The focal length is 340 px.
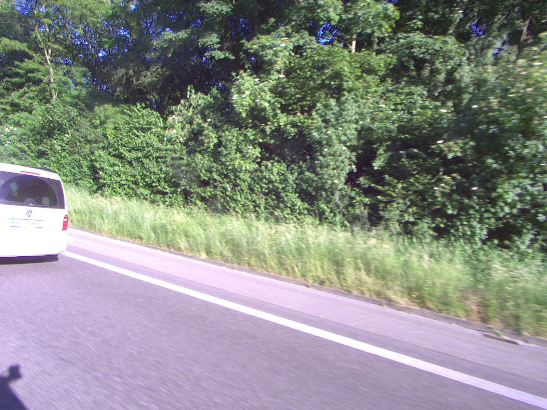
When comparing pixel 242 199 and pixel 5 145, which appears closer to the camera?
pixel 242 199

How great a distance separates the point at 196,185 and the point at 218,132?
2.43 m

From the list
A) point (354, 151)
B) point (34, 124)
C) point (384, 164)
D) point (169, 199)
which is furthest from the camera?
point (34, 124)

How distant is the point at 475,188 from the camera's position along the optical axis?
9.89 meters

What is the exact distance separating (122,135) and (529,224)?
57.5 feet

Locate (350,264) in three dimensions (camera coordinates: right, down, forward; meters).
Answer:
(1.83, 1.37, 8.16)

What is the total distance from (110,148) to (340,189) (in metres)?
13.5

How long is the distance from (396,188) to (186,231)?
6800 mm

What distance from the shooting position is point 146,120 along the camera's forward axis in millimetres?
16894

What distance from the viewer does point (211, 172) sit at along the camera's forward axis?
14.3m

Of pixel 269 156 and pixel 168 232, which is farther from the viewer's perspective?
pixel 269 156

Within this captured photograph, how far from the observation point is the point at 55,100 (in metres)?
22.5

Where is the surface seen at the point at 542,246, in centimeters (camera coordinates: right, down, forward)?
(772, 117, 1010)

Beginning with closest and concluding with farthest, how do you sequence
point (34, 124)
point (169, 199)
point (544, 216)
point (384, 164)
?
1. point (544, 216)
2. point (384, 164)
3. point (169, 199)
4. point (34, 124)

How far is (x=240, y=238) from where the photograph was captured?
9.83 metres

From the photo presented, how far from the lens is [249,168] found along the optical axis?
44.2 feet

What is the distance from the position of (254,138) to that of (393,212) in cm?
586

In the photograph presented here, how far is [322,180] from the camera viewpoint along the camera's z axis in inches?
460

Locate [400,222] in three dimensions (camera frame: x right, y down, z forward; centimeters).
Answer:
(426, 57, 1158)

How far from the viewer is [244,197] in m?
13.6

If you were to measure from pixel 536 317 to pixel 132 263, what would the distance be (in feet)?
26.9

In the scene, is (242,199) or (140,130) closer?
(242,199)

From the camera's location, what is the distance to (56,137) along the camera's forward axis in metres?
21.2
